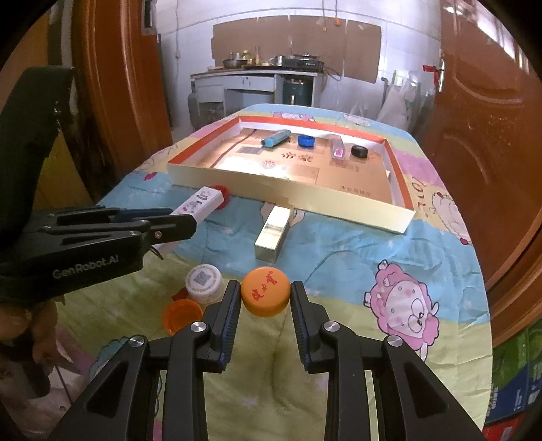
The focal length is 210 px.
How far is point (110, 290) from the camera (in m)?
0.148
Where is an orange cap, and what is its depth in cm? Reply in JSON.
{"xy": [266, 287], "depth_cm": 11.7}
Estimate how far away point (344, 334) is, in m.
0.070
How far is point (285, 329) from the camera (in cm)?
13.4
